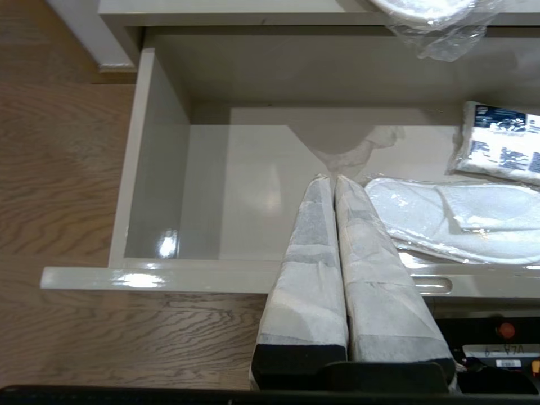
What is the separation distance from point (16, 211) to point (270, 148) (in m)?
0.823

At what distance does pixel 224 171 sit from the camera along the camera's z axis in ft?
1.828

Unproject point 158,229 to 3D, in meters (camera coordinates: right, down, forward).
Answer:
(-0.135, 0.033, 0.457)

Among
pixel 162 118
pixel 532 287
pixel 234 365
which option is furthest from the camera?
pixel 234 365

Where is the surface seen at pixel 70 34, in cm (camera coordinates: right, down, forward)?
(-50.4, -42.5, 97.1)

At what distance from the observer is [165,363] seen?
85.8cm

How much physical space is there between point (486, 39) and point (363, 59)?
14.0 cm

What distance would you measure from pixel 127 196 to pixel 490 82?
1.589 ft

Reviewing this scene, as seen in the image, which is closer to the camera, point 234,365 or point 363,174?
point 363,174

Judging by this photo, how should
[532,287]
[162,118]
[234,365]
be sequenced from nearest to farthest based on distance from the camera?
[532,287]
[162,118]
[234,365]

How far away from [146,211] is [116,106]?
2.556 ft

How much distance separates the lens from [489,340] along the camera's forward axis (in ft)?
1.887

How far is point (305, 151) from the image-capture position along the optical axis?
1.832 ft

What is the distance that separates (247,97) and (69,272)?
1.152 ft

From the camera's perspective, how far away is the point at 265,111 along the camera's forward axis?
0.584 metres

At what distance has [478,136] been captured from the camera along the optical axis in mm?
497

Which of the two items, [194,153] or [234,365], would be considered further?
[234,365]

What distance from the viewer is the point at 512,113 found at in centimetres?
49.3

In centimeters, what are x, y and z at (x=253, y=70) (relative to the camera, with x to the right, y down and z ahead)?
(-2.1, -17.5, 49.2)

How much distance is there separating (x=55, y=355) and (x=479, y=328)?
933 mm

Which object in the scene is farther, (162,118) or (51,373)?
(51,373)

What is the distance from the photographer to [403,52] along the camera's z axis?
0.432 metres

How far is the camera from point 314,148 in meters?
0.559
